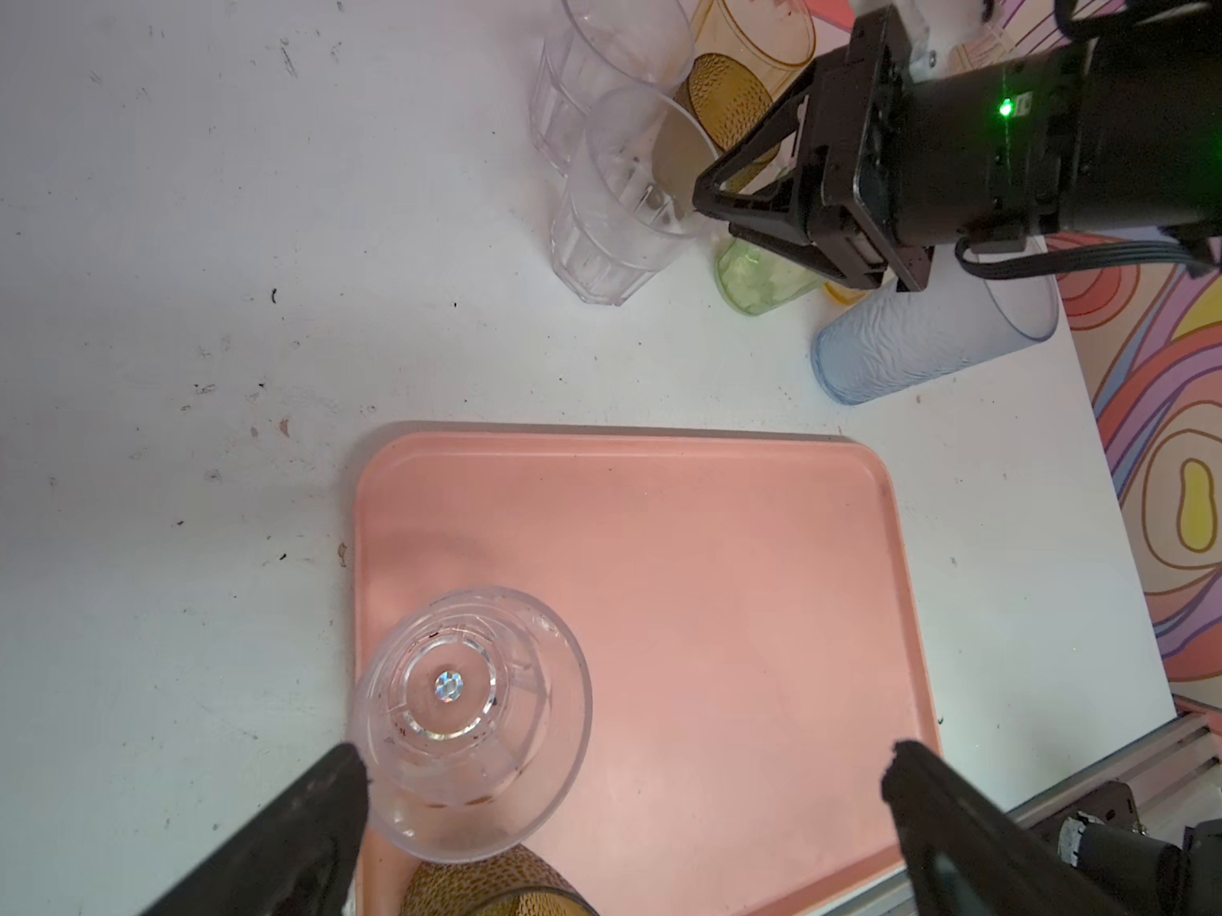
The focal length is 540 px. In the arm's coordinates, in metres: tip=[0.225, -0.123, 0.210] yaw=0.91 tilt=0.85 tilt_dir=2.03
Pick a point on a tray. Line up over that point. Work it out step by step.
Tray: at (715, 558)
Spot straight below the gripper: (440, 690)
Offset right in the picture ≈ 0.165 m
Offset up in the picture ≈ 0.068 m
Picture right, in the arm's axes = (cos(yaw), sin(yaw)) = (cos(0.91), sin(0.91)) = (0.614, 0.790)
Picture up, in the arm's axes = (-sin(yaw), cos(yaw)) = (-0.790, 0.614)
Move = offset right × picture right + offset up × picture up = 0.165 × (0.614, 0.790) + 0.068 × (-0.790, 0.614) = (0.048, 0.172) m
Target = tip + move = (0.225, -0.123) + (0.048, 0.172) = (0.273, 0.049) m
Length of the move = √(0.048² + 0.172²) = 0.179 m
Lined up already (within 0.02 m)? 0.179 ≥ 0.02, so no
